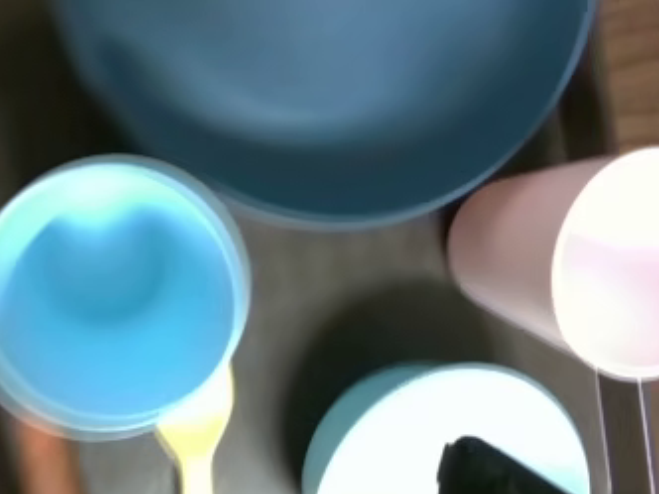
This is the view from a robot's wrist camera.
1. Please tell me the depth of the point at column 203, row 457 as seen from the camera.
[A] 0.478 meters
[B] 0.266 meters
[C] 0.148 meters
B
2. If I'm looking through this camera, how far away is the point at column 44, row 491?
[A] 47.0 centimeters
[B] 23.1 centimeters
B
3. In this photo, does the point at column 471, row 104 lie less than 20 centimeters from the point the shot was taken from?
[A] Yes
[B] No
B
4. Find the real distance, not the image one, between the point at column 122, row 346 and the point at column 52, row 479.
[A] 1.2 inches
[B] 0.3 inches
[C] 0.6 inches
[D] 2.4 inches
D
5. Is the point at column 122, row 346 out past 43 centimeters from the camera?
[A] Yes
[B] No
B
